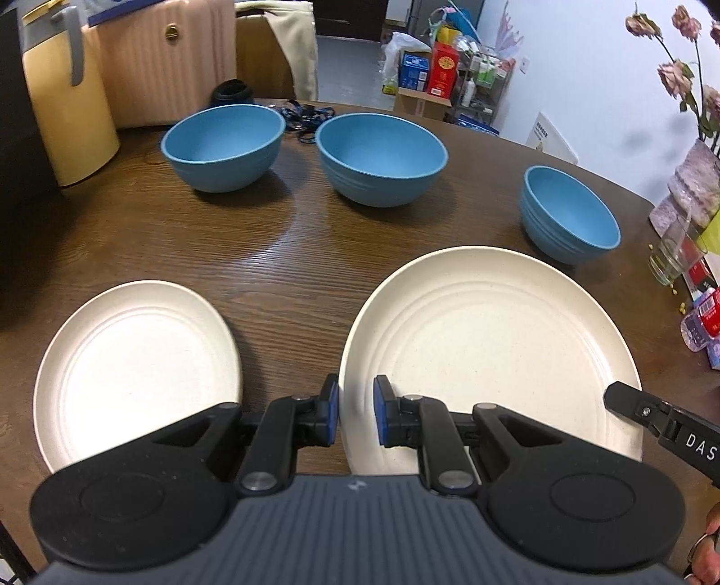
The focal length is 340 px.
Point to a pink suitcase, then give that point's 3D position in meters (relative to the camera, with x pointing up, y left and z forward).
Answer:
(167, 63), at (0.358, 0.292, 0.351)

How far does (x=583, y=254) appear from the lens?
1.048 ft

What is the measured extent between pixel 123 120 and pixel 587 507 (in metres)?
0.699

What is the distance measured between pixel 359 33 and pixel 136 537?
503.4cm

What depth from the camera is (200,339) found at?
254 mm

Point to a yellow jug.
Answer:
[68,108]

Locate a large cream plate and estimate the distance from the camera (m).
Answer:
[495,347], 0.190 m

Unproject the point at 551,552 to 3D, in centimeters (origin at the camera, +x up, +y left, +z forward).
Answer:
(-4.1, -3.1, 3.6)

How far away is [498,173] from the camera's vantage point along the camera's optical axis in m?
0.480

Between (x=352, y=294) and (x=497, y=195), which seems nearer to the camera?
(x=352, y=294)

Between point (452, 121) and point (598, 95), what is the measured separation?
3.670 ft

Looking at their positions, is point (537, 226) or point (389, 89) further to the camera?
point (389, 89)

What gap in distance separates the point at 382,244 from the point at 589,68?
1.257 metres

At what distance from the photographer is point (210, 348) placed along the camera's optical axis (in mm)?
248

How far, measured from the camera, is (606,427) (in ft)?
0.514

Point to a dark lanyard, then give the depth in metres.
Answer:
(306, 119), 0.465 metres

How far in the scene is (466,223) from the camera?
39.3 centimetres

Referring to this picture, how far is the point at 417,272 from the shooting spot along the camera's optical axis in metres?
0.194

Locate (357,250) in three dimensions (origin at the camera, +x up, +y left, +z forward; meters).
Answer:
(0.051, 0.003, 0.345)

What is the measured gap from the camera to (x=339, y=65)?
2827 mm

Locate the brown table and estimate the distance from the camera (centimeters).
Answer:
[279,252], 33.1 centimeters

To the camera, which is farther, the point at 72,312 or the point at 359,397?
the point at 72,312

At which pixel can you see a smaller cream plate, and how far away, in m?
[135, 360], 0.238 m
